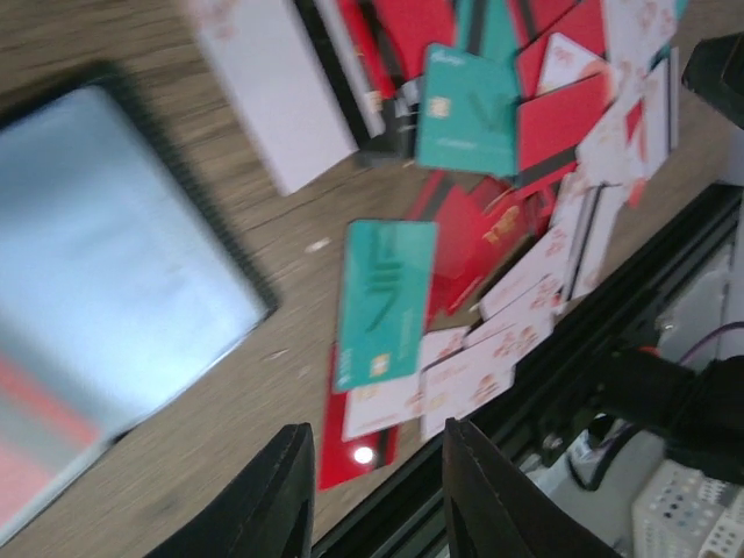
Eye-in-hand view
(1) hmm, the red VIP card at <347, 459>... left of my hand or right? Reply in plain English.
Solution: Relative to the gripper, the red VIP card at <347, 459> is on the left.
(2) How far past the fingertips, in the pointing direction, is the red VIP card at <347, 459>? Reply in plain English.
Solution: To be level with the red VIP card at <347, 459>, the gripper must still advance 11.3 cm.
